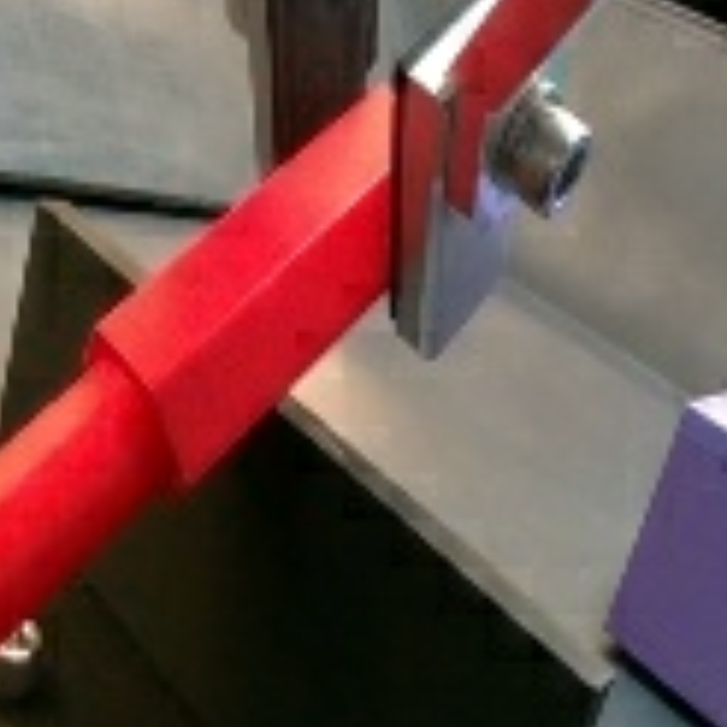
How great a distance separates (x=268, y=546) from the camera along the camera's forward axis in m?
0.14

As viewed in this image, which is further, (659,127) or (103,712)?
(659,127)

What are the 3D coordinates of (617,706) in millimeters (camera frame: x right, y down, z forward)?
(60, 62, 219)

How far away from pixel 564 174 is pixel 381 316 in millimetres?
286

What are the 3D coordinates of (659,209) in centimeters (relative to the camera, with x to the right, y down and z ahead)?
(16.8, -6.5, 53.5)

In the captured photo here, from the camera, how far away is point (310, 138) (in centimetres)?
14.8

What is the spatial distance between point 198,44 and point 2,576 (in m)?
0.36

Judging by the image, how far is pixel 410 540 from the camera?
0.402ft

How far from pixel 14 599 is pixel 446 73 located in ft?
0.24

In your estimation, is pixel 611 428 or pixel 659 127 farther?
pixel 659 127

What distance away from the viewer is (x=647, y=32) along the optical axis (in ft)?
1.81

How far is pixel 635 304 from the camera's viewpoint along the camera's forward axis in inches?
21.10

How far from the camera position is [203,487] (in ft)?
0.47

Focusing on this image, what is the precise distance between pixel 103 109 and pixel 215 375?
28.4 cm

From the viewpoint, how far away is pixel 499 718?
0.12m

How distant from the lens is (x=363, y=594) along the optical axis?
127mm

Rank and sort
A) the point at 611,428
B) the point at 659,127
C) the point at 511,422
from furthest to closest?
the point at 659,127 > the point at 611,428 > the point at 511,422

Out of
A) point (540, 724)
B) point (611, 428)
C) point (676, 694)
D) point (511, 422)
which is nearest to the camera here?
point (540, 724)

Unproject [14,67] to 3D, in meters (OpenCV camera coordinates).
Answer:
(-0.132, -0.084, 0.347)

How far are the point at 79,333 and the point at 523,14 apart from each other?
0.09m

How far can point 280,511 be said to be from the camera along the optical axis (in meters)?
0.14
